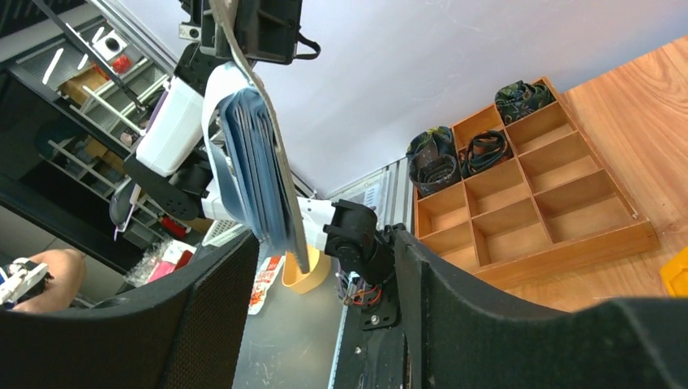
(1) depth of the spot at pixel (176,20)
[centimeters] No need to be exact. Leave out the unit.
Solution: 68
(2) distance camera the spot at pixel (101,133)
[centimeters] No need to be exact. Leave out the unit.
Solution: 402
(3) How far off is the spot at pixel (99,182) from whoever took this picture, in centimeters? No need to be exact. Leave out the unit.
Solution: 419
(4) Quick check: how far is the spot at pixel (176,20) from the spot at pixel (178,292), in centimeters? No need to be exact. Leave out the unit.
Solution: 76
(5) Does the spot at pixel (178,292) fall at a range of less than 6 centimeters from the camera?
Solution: no
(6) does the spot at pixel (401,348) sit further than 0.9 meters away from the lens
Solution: no
